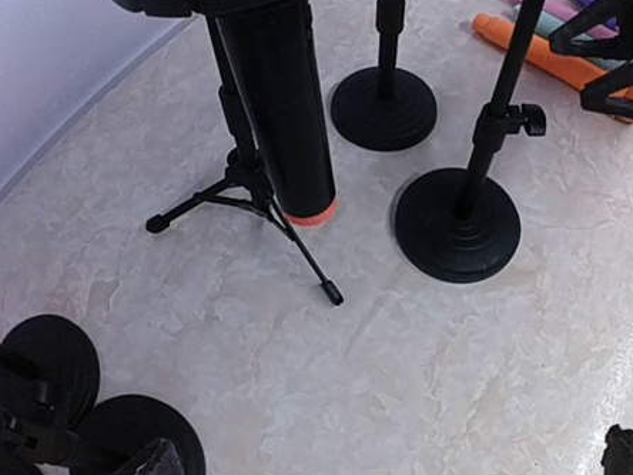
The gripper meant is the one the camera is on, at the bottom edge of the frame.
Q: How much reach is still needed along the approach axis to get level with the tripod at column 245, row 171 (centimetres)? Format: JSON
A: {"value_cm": 29.6}
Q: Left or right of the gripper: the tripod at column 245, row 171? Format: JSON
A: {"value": "left"}
